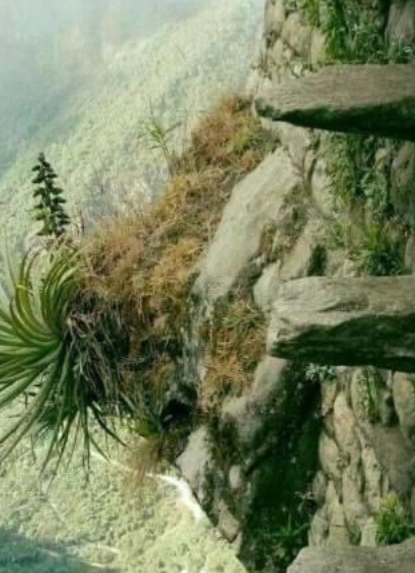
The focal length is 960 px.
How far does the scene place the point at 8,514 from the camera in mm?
16317

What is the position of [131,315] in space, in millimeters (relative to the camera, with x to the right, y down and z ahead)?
(-362, 139, 4608)

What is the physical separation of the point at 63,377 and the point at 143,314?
1.54ft

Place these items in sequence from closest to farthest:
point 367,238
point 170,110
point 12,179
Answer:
1. point 367,238
2. point 170,110
3. point 12,179

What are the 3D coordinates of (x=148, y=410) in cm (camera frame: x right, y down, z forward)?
(-27, 58, 451)

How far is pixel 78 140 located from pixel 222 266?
16.3 m

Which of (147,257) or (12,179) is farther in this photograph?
(12,179)

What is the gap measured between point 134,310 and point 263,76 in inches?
57.5

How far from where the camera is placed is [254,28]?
19.8 meters

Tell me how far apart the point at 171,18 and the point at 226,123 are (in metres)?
22.0

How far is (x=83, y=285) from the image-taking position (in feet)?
15.5

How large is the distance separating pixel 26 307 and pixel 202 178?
122 cm

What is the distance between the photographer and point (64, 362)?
15.0 ft

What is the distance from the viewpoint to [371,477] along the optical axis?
3.28 metres

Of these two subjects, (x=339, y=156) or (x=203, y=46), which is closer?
(x=339, y=156)

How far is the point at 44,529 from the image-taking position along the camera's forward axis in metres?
15.2

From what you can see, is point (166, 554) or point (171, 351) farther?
point (166, 554)

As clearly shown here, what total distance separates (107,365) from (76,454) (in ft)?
32.7

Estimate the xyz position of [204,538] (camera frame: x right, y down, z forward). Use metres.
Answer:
(-0.03, 3.25, 12.60)

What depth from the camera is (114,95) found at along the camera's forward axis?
78.1 feet

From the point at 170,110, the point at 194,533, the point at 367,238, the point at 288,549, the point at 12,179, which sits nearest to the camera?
the point at 367,238

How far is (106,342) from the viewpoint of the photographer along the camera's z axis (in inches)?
181

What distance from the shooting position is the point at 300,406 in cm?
388
